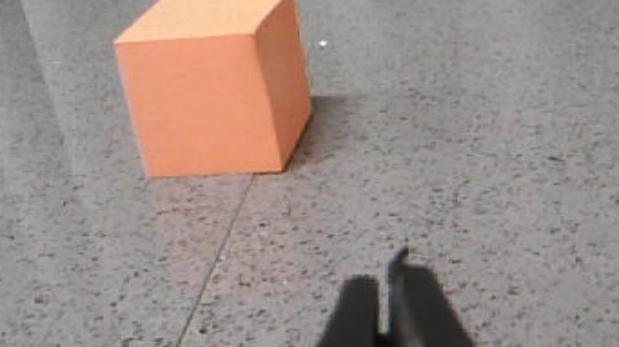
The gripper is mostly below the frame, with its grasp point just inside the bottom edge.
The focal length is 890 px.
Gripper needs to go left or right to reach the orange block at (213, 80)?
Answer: left
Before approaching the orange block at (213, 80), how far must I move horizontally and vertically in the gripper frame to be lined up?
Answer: left: 0.069 meters, then down: 0.051 meters
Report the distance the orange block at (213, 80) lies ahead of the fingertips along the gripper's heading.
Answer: 0.240 meters
